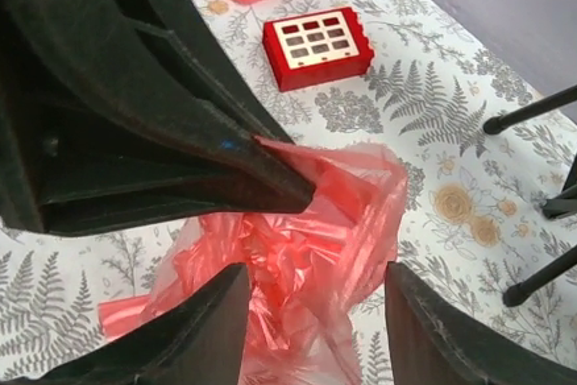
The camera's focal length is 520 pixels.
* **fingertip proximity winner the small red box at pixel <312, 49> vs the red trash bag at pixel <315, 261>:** red trash bag
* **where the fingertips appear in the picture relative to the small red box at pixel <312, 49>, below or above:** below
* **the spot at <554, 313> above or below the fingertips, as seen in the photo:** below
